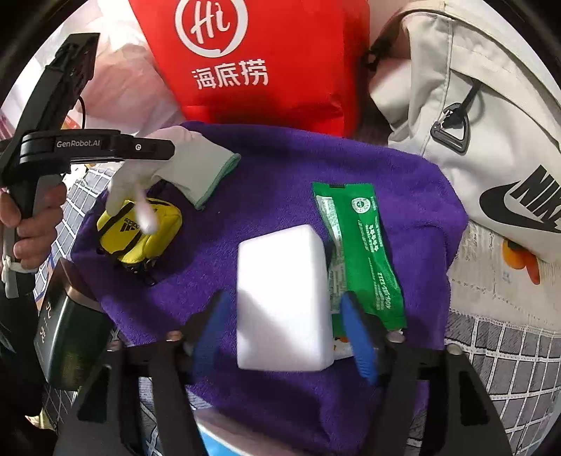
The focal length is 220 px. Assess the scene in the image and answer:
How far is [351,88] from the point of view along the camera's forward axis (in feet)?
0.486

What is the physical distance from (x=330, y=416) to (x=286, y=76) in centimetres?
24.3

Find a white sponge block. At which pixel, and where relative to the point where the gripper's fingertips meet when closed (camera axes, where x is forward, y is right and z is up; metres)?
(284,298), offset (-0.021, -0.001, 0.006)

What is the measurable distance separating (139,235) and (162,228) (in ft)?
0.089

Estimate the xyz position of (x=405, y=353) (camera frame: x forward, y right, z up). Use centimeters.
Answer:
(6.3, 4.4, -4.2)

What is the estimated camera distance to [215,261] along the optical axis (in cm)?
16.7

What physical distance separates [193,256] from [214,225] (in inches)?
1.31

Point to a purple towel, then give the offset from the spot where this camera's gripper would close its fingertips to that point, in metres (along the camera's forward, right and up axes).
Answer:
(281, 168), offset (0.070, -0.005, 0.103)

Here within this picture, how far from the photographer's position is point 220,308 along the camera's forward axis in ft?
0.311

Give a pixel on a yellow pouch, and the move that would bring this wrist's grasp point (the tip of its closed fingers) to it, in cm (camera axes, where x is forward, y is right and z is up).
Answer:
[137, 234], offset (3.2, -13.3, 4.1)

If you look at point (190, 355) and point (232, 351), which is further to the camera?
point (232, 351)

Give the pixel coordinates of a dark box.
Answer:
[70,333]

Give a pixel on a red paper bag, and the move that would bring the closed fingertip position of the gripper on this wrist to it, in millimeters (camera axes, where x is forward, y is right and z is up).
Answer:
[263,53], offset (-1, -19, 189)

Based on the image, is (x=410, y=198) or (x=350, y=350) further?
(x=410, y=198)

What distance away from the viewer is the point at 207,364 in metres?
0.069

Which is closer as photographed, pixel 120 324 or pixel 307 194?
pixel 120 324

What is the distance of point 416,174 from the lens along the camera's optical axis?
14.3 centimetres

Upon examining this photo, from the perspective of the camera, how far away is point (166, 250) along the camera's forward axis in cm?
17.7

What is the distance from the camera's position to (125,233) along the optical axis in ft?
0.528

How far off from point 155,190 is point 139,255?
0.109 m

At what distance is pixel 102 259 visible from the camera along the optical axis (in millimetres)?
152

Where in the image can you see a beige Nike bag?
(473,123)

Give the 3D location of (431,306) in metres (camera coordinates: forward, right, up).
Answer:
(0.105, 0.089, -0.041)
